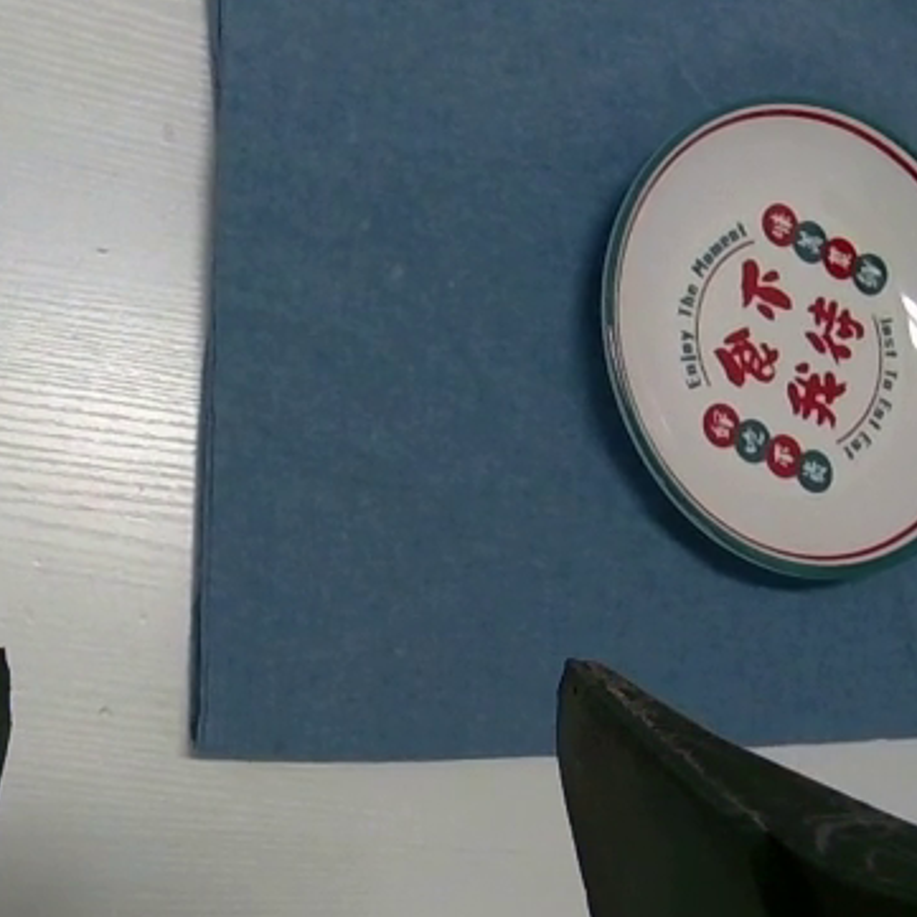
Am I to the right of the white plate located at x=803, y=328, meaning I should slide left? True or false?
false
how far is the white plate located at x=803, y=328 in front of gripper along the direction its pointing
The white plate located at x=803, y=328: 26.6 cm.
